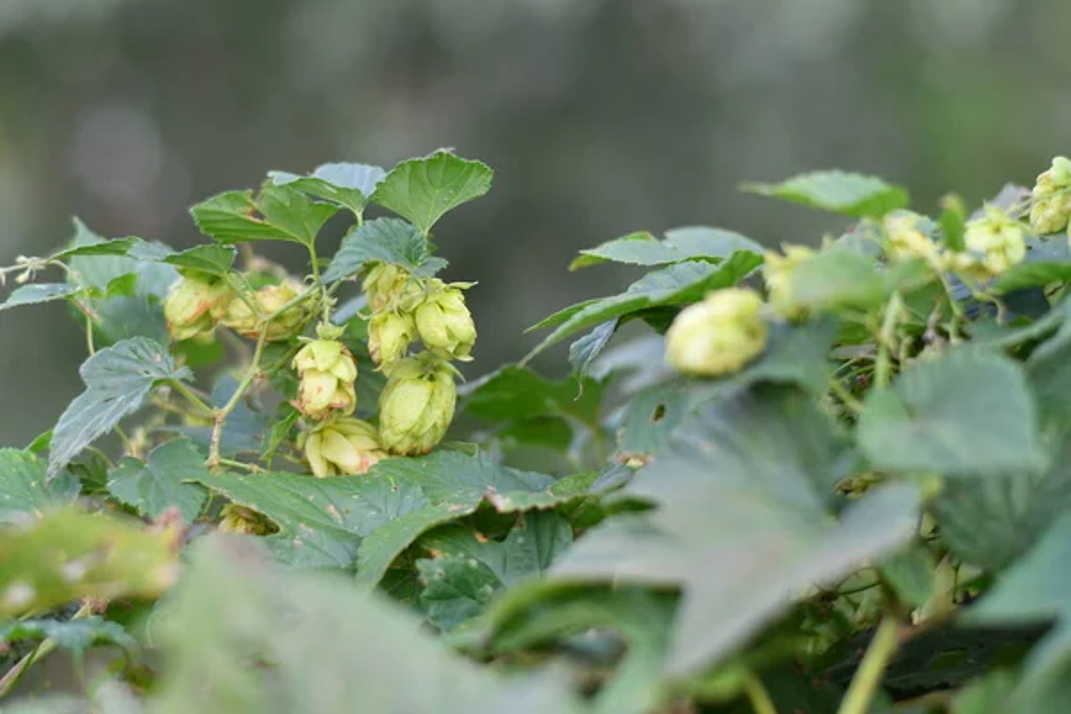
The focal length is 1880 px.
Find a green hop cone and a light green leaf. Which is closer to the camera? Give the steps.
Green hop cone: pixel (416, 404), depth ≈ 61.8 cm
Light green leaf: pixel (741, 522), depth ≈ 43.7 cm
Depths: 43.7 < 61.8
Closer: light green leaf
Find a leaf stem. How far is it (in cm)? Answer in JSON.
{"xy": [888, 341], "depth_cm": 47.5}
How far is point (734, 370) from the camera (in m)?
0.472
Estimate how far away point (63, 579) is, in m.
0.475
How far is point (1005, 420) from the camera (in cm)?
42.9
